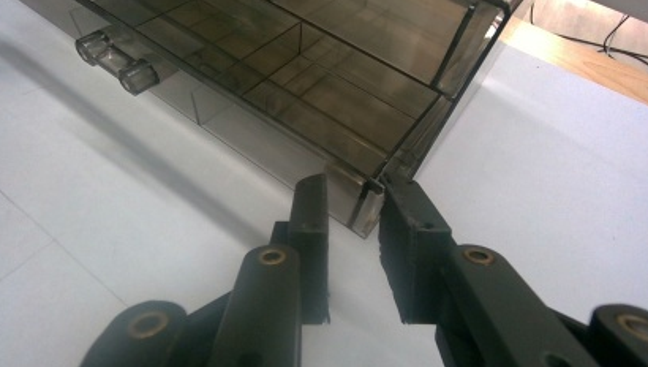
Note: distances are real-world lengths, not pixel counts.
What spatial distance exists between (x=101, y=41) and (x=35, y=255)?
0.294 ft

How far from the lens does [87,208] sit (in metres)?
0.152

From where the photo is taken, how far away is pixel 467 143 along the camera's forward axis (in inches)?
8.00

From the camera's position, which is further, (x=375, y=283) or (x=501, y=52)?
(x=501, y=52)

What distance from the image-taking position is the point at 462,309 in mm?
62

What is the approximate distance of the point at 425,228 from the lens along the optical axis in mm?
73

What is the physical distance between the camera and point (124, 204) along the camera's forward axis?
0.155 m

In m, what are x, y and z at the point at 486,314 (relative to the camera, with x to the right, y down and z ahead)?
(0.026, 0.021, 0.055)

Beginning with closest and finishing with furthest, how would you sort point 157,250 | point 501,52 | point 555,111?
point 157,250 < point 555,111 < point 501,52

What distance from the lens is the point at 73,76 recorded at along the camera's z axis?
7.67 inches

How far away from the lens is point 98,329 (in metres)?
0.126

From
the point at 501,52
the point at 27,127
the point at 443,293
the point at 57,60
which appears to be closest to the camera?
the point at 443,293

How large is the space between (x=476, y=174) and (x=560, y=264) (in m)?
0.059

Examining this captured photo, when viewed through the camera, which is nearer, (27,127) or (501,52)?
(27,127)

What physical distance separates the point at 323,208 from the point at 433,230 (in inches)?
1.03

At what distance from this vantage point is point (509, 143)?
8.20 inches

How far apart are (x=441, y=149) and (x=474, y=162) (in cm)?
2.0

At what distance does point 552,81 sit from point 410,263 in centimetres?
24.6

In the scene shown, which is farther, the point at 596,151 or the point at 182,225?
the point at 596,151

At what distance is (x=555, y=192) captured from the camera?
191 mm

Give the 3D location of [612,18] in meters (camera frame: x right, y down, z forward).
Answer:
(1.321, -0.757, 1.564)

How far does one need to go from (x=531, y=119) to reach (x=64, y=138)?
27.2 centimetres

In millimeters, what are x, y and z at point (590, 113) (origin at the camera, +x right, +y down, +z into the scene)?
(183, -48, 234)
